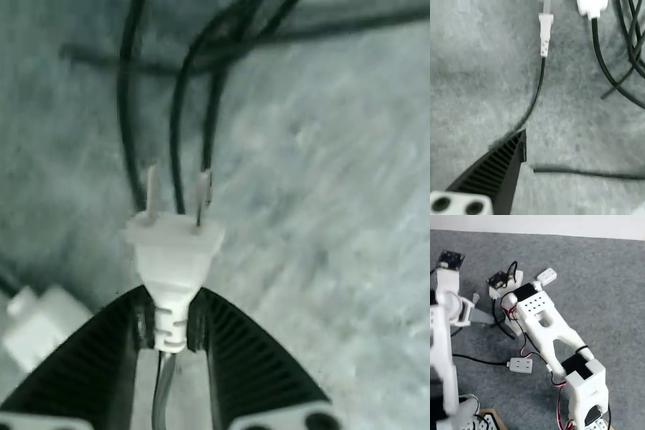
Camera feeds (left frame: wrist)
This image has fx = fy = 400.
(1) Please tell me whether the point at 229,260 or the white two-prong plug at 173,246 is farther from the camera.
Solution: The point at 229,260
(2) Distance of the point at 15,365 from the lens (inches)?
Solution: 7.3 in
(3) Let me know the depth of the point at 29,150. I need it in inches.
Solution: 6.0 in
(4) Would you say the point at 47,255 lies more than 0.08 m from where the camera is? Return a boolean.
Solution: True
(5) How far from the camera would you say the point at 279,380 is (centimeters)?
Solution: 8.7 cm
